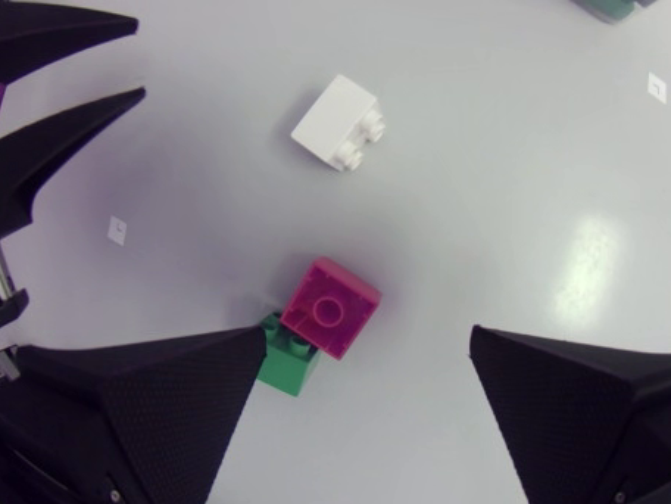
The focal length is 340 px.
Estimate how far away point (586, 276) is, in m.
0.144
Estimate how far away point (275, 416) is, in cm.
17.0
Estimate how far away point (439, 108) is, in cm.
14.4
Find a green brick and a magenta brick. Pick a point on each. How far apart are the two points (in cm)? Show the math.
Green brick: pixel (292, 358), depth ≈ 13.1 cm
Magenta brick: pixel (334, 302), depth ≈ 14.2 cm
Gap across the image ≈ 2.8 cm
Depth gap = 14.2 − 13.1 = 1.1 cm
Total distance = √(gap across the image² + depth gap²) = √(2.8² + 1.1²) = 3.0 cm
